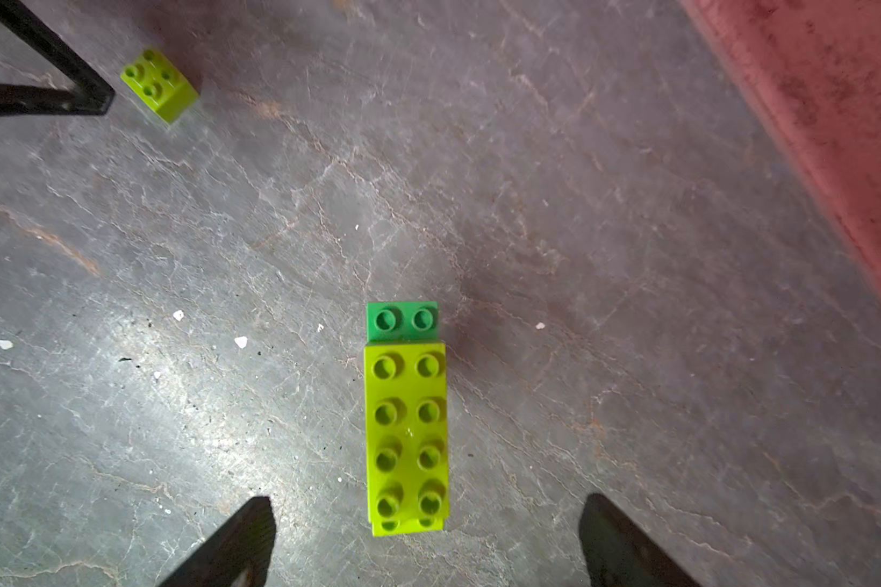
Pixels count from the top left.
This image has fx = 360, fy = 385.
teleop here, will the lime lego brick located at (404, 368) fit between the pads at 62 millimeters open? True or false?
True.
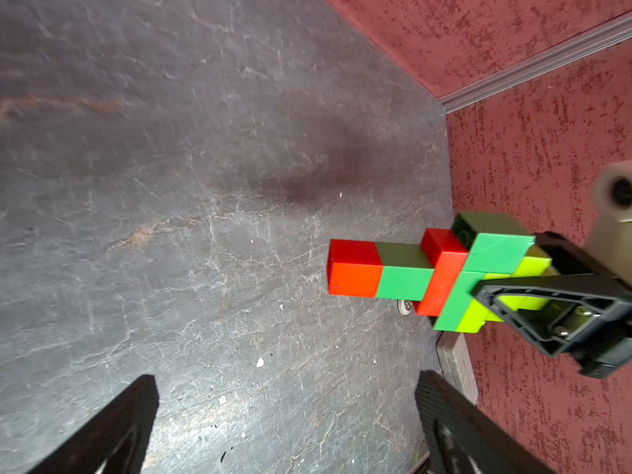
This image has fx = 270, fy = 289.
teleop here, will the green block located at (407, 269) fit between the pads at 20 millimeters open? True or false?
False.
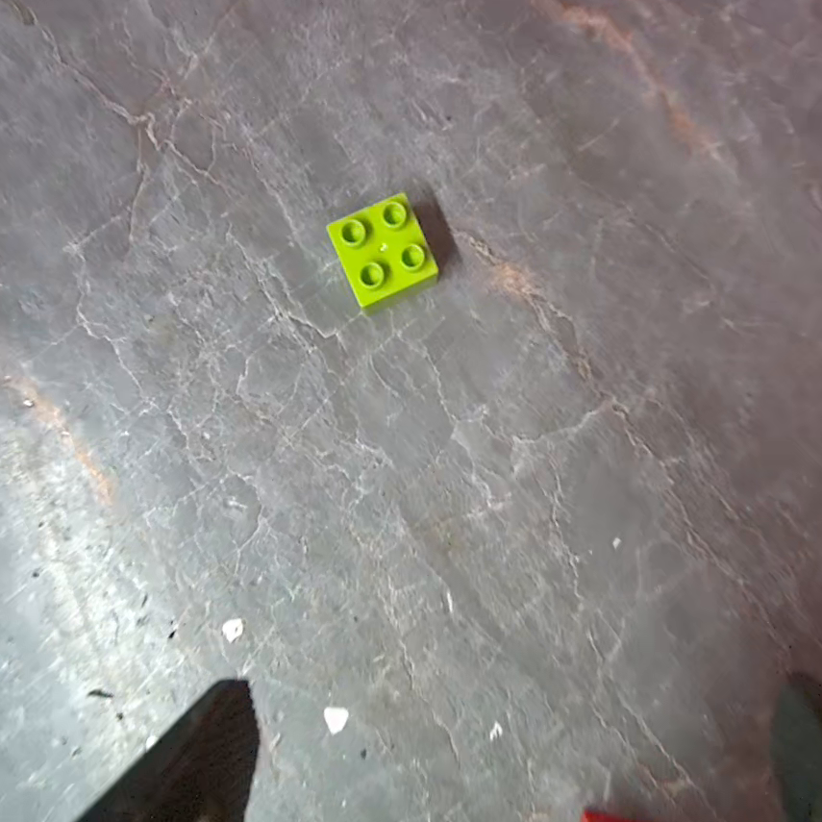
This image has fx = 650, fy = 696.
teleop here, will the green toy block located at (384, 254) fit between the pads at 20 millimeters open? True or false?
False.
